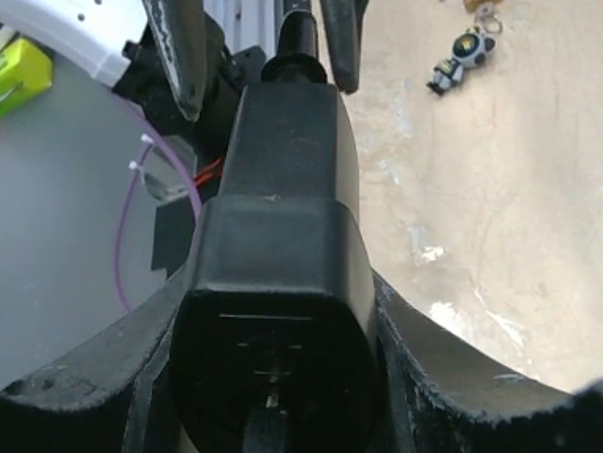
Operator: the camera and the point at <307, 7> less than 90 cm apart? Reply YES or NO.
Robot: YES
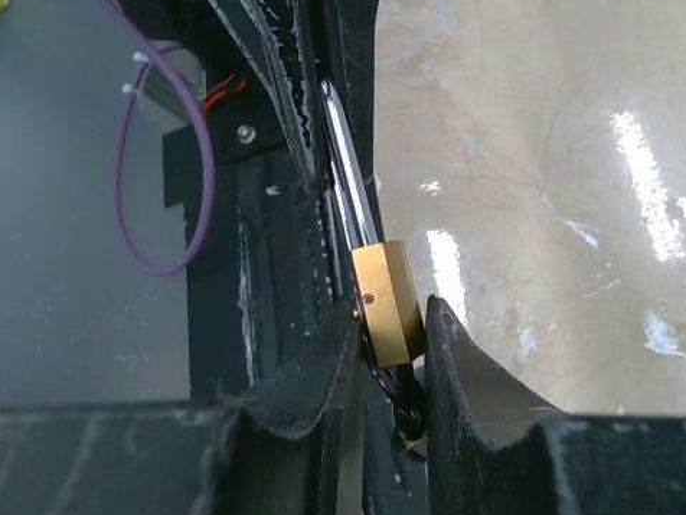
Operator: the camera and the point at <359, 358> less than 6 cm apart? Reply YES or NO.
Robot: NO
